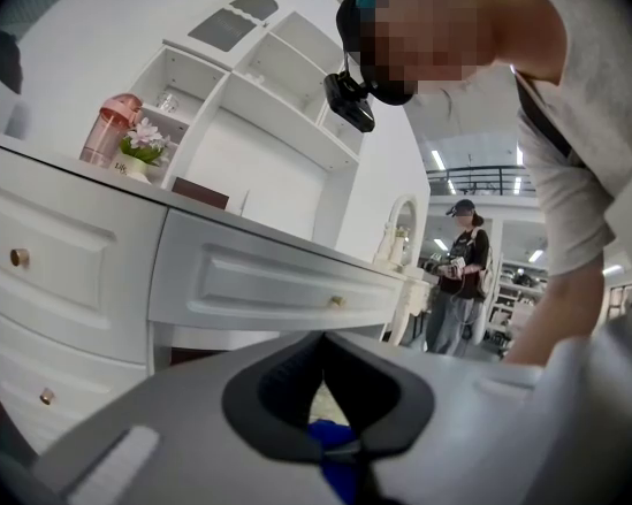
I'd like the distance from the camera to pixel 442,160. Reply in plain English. Pixel 442,160 sits 4259 millimetres from the camera.
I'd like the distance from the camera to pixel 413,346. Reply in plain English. Pixel 413,346 sits 1919 millimetres from the camera.
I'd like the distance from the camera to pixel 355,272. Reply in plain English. Pixel 355,272 sits 372 millimetres from the camera.
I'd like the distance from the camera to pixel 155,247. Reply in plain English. Pixel 155,247 sits 162 millimetres from the camera.
